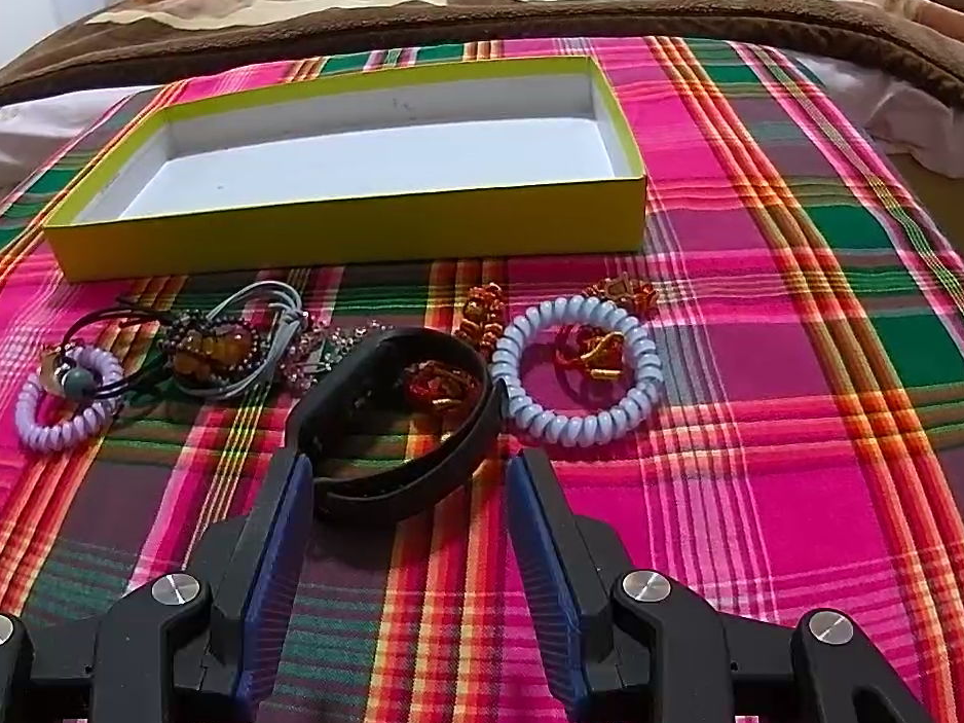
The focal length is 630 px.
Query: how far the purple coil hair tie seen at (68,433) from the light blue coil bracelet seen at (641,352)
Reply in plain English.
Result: approx 198 millimetres
